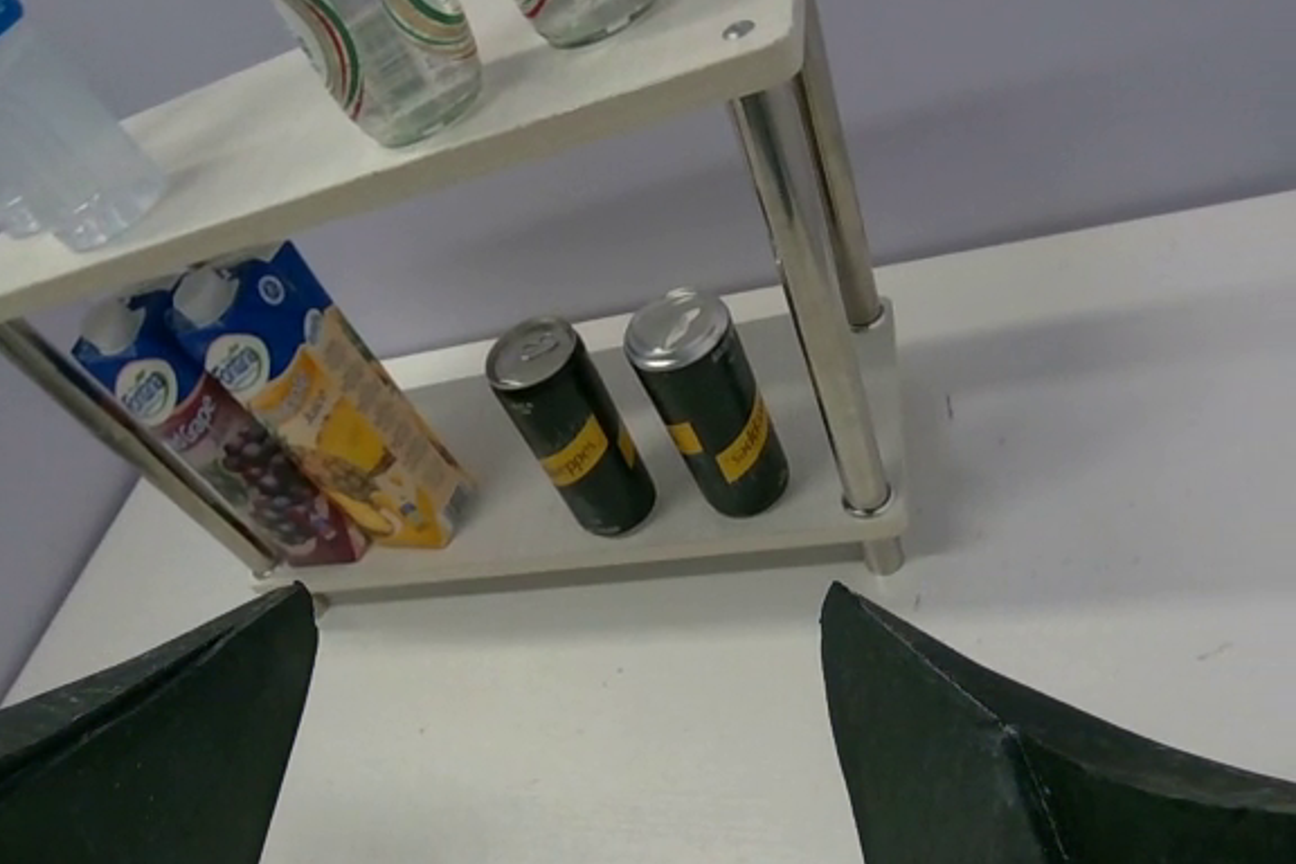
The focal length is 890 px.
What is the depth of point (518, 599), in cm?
66.1
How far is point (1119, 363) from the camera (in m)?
0.582
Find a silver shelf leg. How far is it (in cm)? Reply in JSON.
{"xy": [19, 340], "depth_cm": 52.0}
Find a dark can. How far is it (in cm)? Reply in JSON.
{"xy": [543, 379], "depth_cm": 46.9}
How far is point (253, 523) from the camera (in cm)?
63.1
